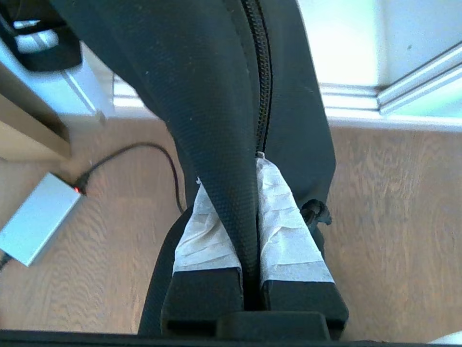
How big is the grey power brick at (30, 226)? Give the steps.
Real size ~ 21.8 cm
Opposite edges: (9, 256), (64, 182)
Size in pixels = sqrt((64 - 9)**2 + (256 - 182)**2) = 92 px
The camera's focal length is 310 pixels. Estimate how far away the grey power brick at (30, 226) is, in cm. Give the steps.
Depth = focal length * real size / size in pixels = 310 * 21.8 / 92 = 73.5 cm
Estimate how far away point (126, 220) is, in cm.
85.1
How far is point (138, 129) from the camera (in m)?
0.888
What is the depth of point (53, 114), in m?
0.789
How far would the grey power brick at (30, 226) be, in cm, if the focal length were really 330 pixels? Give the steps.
Depth = focal length * real size / size in pixels = 330 * 21.8 / 92 = 78.2 cm
